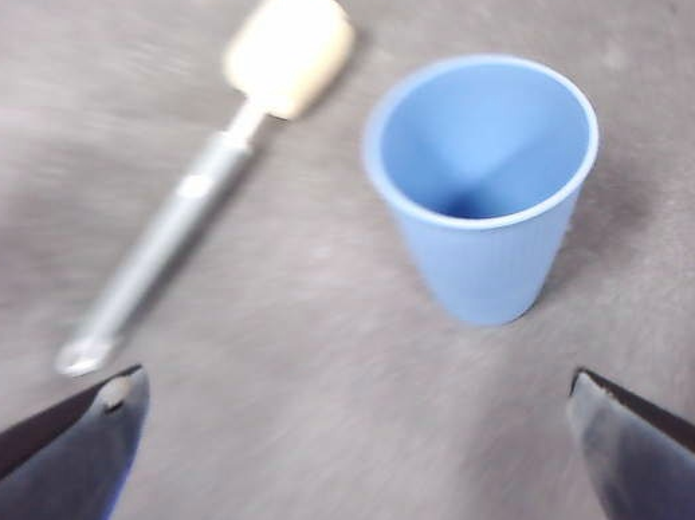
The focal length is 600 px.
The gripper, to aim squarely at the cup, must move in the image up.
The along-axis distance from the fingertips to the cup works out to 16.4 centimeters.
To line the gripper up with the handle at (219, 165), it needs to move 8.7 centimeters left.
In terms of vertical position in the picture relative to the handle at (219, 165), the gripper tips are further down.
